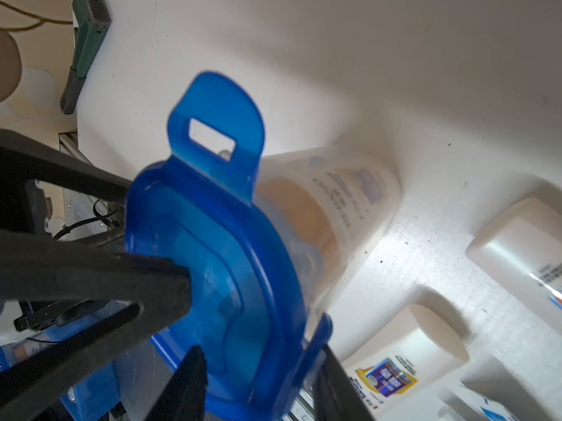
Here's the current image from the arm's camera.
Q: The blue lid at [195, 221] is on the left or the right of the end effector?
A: For the blue lid at [195, 221], it's left.
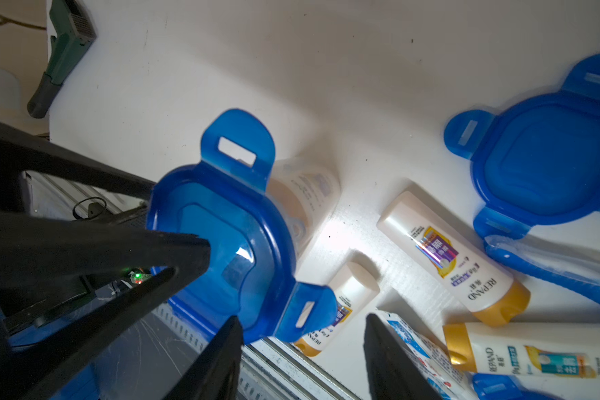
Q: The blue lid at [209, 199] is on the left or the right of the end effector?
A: For the blue lid at [209, 199], it's left.
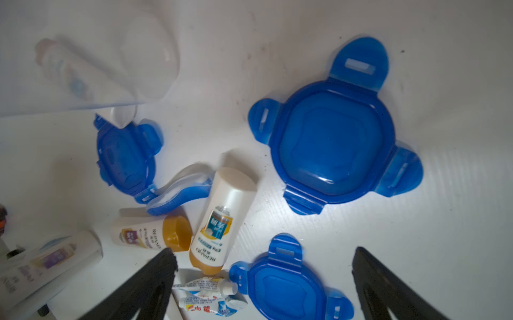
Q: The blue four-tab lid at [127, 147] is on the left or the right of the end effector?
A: For the blue four-tab lid at [127, 147], it's left.
